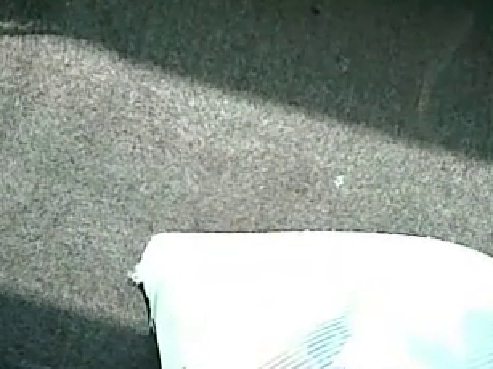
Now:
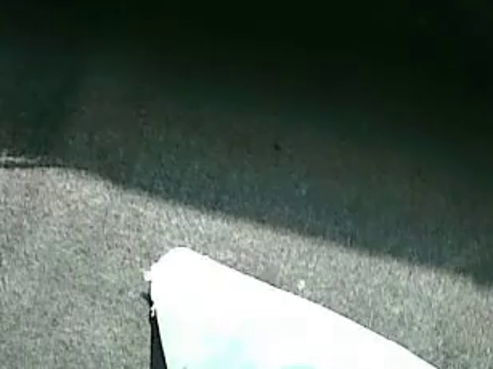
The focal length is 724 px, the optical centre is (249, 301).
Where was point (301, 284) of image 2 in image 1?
[338, 181]
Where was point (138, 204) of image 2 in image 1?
[150, 81]
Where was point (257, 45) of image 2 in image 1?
out of view
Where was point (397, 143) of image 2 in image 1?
[460, 8]
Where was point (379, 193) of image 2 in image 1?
[436, 71]
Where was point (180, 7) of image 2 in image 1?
out of view
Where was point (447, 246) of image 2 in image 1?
out of view
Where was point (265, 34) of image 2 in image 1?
out of view
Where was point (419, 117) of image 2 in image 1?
out of view
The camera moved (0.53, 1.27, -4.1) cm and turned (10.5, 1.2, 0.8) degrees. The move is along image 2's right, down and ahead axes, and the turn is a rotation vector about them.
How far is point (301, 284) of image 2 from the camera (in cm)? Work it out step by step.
In image 1: (338, 181)
Lens distortion: small
Without the rotation = (338, 181) rotated by (-10.5, -1.2, -0.8) degrees = (321, 314)
Shift in y = 314 - 284 = 30 px
Pixels from centre = 314 - 301 = 13 px
Depth = (focal length * move down - pixels from centre * move ahead) / shift = (724 * 1.27 - 13 * (-4.1)) / 30 = (919.48 - (-53.3)) / 30 = 972.78 / 30 = 32.4 cm
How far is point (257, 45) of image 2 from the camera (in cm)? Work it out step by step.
In image 1: out of view, so can't triangulate
Estimated depth ~ 35.7 cm
